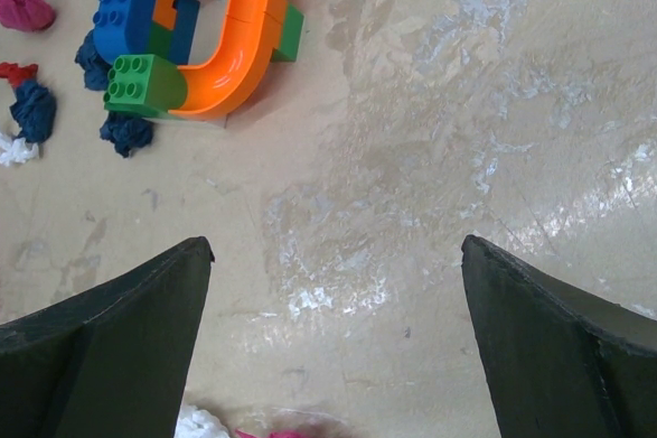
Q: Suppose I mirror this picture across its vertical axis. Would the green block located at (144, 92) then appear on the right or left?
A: right
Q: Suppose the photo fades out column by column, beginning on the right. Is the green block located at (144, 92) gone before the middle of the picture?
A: no
